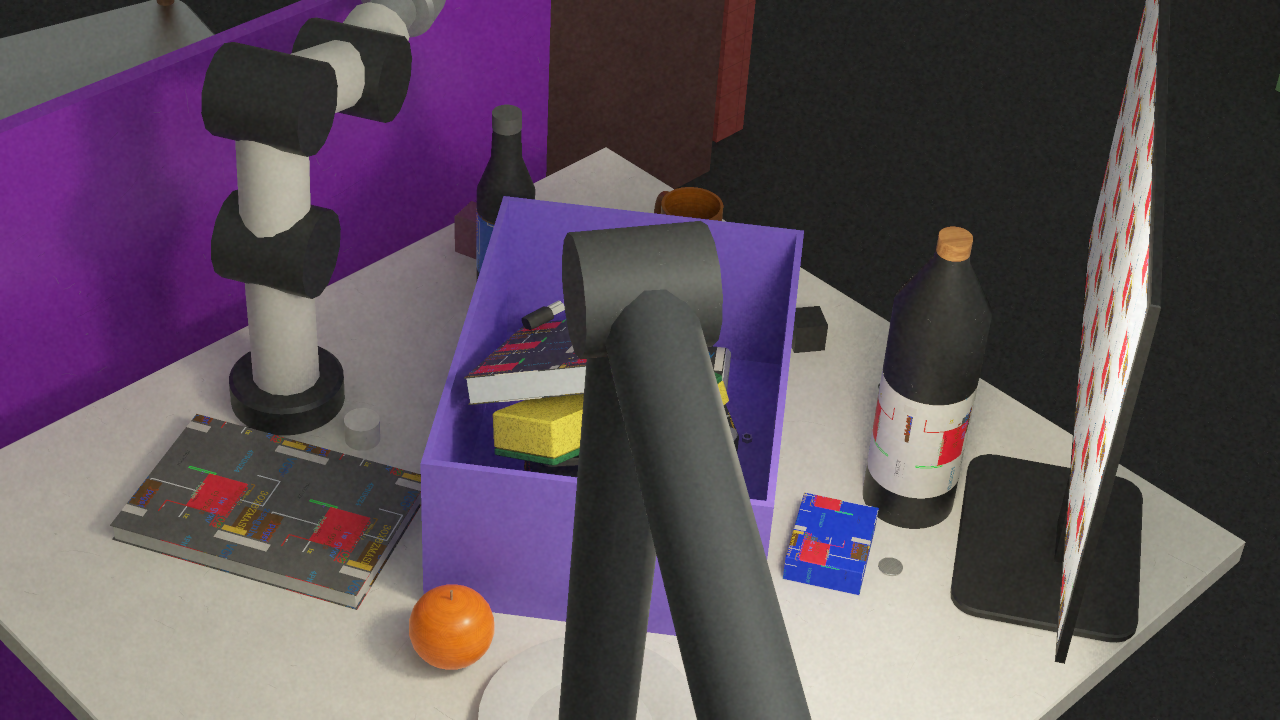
the sponge near (539,429) or the cube near (809,330) farther away:
the cube
measured depth of the spot at pixel (1076,522):
1.65 metres
the coin near (890,566) to the cube near (809,330) dist:
0.32 metres
camera depth of the spot at pixel (101,97):
2.00 metres
the coin near (890,566) vs the spot at pixel (1234,227) closest:
the coin near (890,566)
